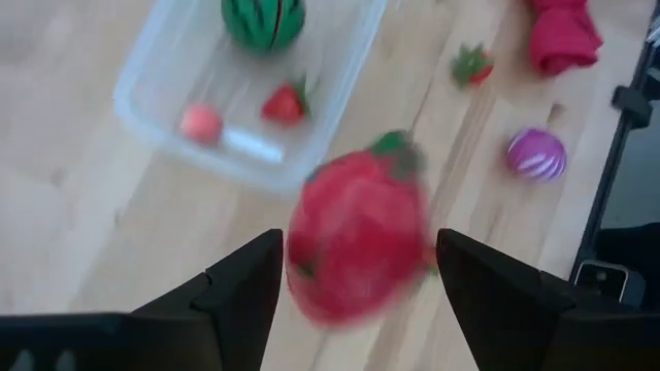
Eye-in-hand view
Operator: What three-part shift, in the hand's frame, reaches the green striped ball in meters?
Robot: Left by 0.060 m, then up by 0.086 m, then forward by 0.162 m.
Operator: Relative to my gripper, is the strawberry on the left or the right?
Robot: Left.
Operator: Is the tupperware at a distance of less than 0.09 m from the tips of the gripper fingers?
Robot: Nope.
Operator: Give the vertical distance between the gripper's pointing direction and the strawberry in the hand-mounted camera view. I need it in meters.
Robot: Up by 0.029 m.
